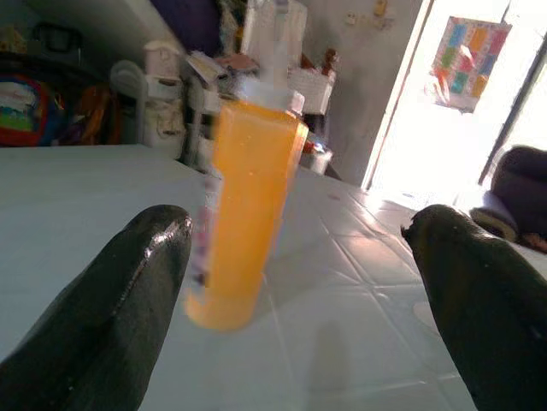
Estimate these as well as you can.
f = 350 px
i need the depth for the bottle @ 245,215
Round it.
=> Close to 23 cm.
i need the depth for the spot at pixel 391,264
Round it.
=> Close to 45 cm.
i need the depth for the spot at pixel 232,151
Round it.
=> Close to 22 cm.
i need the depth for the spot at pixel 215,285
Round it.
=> Close to 25 cm.
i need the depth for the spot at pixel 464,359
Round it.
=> Close to 8 cm.
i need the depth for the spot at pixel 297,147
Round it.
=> Close to 24 cm.
